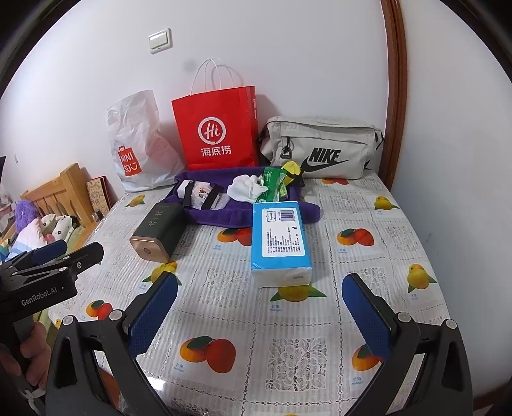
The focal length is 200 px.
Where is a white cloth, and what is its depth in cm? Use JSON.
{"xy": [244, 189], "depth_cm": 48.0}
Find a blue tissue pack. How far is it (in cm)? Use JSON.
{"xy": [280, 254], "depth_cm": 28.7}
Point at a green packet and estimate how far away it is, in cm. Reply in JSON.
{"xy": [272, 178], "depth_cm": 45.6}
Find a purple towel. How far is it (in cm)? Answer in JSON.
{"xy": [237, 214], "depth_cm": 41.0}
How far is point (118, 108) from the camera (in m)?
0.39
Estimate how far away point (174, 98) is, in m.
0.56
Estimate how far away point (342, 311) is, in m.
0.26
